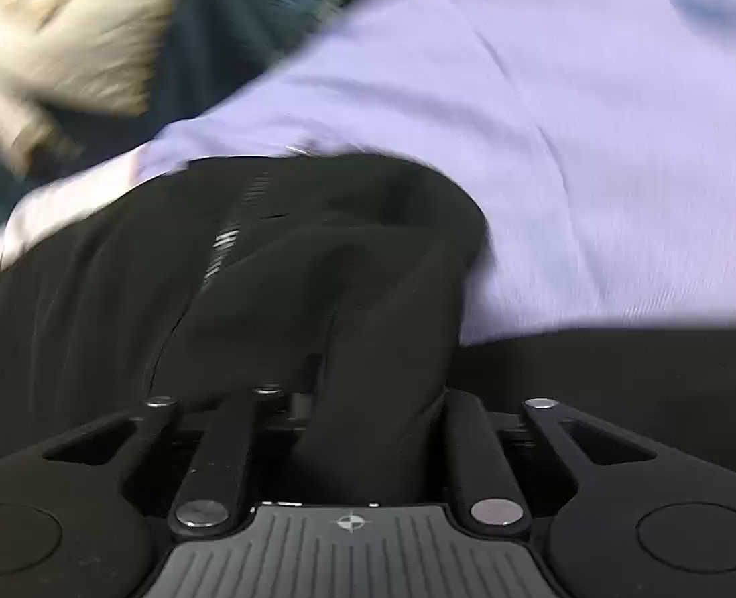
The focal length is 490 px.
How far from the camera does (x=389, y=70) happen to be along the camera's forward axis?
0.913 ft

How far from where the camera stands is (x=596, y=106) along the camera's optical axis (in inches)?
8.20

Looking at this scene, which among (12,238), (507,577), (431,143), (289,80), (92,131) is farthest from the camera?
(92,131)

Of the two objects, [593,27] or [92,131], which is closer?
[593,27]

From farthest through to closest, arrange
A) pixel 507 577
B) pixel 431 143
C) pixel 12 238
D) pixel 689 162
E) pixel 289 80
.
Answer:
pixel 12 238 → pixel 289 80 → pixel 431 143 → pixel 689 162 → pixel 507 577

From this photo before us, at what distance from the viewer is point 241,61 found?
69.0 cm

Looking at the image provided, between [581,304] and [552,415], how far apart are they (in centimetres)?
12.9

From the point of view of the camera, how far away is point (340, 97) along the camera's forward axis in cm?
29.9

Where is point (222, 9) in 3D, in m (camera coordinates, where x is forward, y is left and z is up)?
(0.589, 0.202, 0.399)

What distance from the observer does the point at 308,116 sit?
0.311 m

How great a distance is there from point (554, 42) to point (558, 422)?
217 millimetres

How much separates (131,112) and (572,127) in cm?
57.8

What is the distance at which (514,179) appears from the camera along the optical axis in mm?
224

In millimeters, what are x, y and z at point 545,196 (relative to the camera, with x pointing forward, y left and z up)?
(214, -81, 45)

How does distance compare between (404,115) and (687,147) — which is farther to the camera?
(404,115)

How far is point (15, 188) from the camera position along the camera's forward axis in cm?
84.5

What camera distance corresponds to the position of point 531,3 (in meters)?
0.232

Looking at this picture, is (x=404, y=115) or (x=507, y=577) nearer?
(x=507, y=577)

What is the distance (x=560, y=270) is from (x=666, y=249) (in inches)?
1.93

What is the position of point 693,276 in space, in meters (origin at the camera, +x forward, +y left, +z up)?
(0.179, -0.138, 0.006)

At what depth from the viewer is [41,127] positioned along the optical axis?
54.6 cm

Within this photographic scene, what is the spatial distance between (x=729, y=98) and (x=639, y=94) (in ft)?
0.153

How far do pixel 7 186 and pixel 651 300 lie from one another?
112.0cm
